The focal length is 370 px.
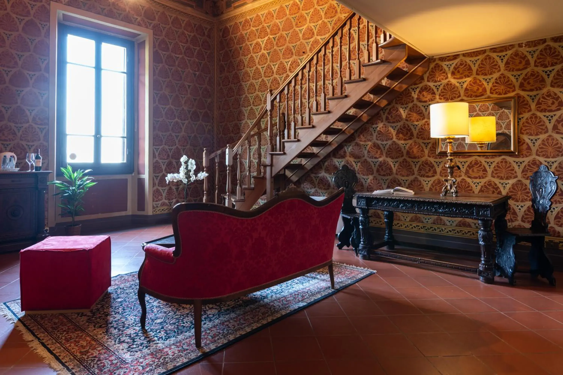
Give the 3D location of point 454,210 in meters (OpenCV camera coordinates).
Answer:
(1.84, 0.25, 3.92)

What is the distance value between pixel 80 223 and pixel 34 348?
429 cm

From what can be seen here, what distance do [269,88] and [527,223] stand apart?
15.7 feet

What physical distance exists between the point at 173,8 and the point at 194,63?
1104 mm

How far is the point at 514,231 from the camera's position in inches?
150

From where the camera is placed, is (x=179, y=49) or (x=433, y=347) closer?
(x=433, y=347)

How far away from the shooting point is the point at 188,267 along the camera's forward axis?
2410 mm

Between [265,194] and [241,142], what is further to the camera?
[265,194]

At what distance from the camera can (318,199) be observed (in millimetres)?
4793

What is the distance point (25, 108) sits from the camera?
217 inches

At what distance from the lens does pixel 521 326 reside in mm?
2760

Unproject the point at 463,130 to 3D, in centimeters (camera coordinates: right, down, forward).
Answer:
(200, -62, 404)

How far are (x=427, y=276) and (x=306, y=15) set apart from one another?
4.89 m

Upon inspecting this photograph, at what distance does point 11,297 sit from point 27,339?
41.7 inches

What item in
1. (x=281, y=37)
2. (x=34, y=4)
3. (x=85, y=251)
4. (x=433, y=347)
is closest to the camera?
(x=433, y=347)

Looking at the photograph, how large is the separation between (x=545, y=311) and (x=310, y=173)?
13.6ft

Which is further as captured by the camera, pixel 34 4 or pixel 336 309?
pixel 34 4

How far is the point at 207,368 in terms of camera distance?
7.16ft

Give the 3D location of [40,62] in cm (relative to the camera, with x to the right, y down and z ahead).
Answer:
(-371, -192, 566)

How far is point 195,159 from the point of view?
7.87 m

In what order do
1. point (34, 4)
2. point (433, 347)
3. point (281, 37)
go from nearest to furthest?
point (433, 347) < point (34, 4) < point (281, 37)

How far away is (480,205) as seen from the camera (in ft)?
12.2

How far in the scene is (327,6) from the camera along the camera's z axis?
623 cm
